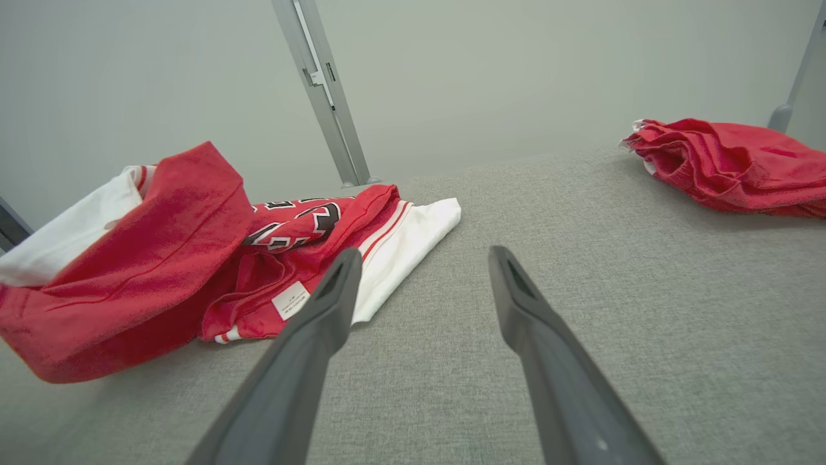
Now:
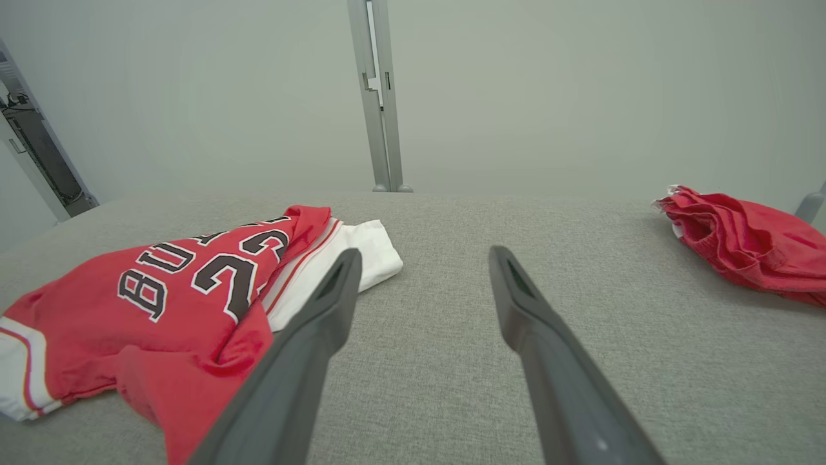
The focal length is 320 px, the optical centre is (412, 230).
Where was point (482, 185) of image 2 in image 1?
[451, 162]
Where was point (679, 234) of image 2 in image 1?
[652, 170]
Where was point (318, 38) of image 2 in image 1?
[249, 41]
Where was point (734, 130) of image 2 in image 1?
[691, 57]
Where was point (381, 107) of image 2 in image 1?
[331, 106]
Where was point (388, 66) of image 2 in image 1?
[328, 57]
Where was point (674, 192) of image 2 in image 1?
[639, 128]
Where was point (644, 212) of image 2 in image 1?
[613, 155]
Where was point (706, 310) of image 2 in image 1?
[693, 245]
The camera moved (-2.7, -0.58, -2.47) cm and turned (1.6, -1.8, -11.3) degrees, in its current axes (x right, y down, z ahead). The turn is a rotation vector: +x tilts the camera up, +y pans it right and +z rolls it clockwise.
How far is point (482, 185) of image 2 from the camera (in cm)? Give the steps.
Match in image 1: (451, 162)
Lens distortion: small
With the camera's turn undone = (451, 162) rotated by (-1.6, 1.8, 11.3) degrees = (473, 181)
Shift in x = 473 - 482 = -9 px, too small to triangulate
Depth by eye ≈ 77.9 cm
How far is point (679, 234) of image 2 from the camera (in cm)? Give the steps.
Match in image 1: (652, 170)
Lens distortion: small
With the camera's turn undone = (652, 170) rotated by (-1.6, 1.8, 11.3) degrees = (674, 228)
Shift in y = 228 - 234 = -6 px, too small to triangulate
Depth by eye ≈ 31.7 cm
